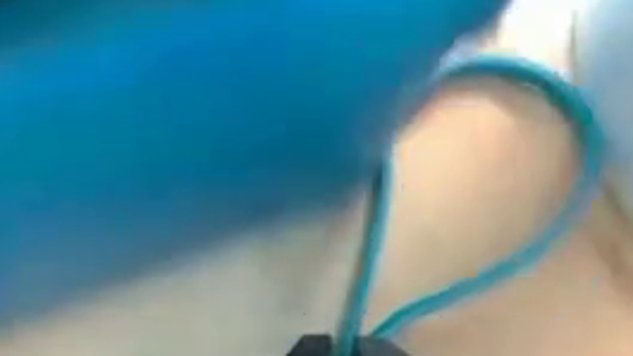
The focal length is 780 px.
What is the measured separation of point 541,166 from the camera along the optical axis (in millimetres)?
135

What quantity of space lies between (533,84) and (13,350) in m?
0.096

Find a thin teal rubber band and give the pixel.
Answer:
(526,228)

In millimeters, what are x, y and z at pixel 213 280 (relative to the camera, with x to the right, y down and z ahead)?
(-16, 16, 118)

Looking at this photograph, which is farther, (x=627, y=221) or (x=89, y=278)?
(x=627, y=221)

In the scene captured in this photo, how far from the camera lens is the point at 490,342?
122 mm

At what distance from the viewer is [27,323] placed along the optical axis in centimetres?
11.1

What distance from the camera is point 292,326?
0.379ft

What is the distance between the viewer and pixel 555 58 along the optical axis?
14.1cm

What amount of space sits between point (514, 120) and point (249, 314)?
57 mm

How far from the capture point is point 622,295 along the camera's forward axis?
0.130 meters

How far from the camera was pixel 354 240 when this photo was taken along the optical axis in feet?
0.406

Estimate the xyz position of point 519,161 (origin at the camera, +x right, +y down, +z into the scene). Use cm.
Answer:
(3.4, -0.3, 13.4)

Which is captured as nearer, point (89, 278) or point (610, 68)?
point (89, 278)

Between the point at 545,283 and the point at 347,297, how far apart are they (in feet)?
0.111

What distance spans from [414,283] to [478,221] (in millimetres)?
16

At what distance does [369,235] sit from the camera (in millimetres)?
124
